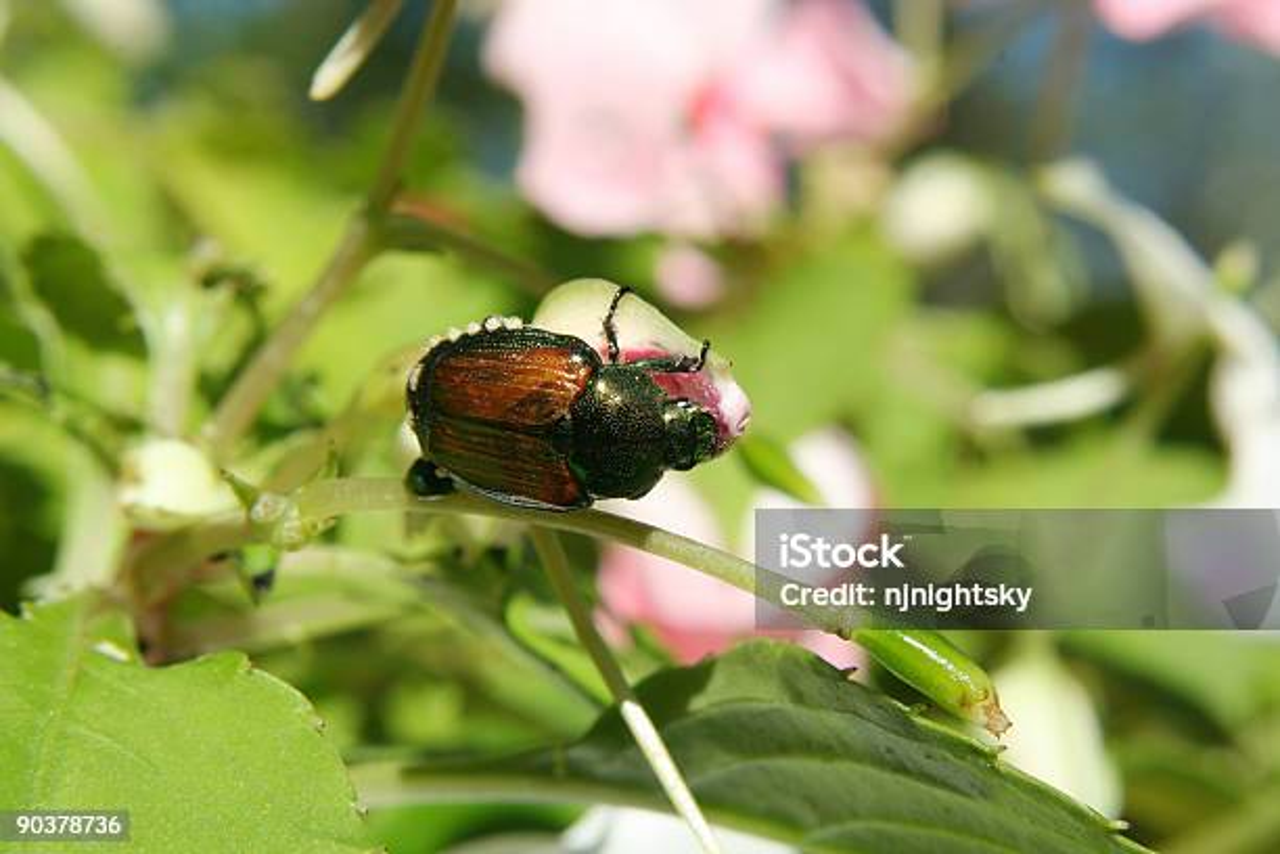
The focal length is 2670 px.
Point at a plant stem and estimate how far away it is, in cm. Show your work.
Position in the image: (463, 503)
Endpoints: (155, 541), (852, 610)
Size in the image = sqrt((852 - 155)**2 + (610 - 541)**2) = 700 px
Actual size ~ 2.7 cm
Distance from the camera = focal length * actual size / size in the image = 2670 * 2.7 / 700 = 10.3 cm
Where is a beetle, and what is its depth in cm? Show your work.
Position in the image: (549, 417)
Endpoints: (408, 409), (714, 425)
Size in the image = sqrt((714 - 408)**2 + (425 - 409)**2) = 306 px
Actual size ~ 1.2 cm
Distance from the camera = focal length * actual size / size in the image = 2670 * 1.2 / 306 = 10.5 cm
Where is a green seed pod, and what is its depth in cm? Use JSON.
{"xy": [938, 672], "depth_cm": 9.8}
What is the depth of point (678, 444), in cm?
10.1
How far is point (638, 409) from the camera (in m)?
0.10
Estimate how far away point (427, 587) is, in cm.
12.0
